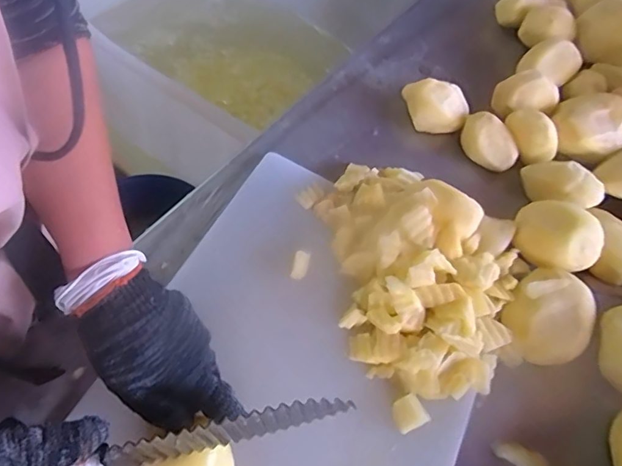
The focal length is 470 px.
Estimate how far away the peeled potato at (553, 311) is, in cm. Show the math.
Opposite edges: (547, 268), (547, 365)
Physical size ≈ 8.2 cm
Apparent size = 365 - 268 = 97 px
Distance = focal length · physical size / apparent size = 470 · 8.2 / 97 = 39.7 cm
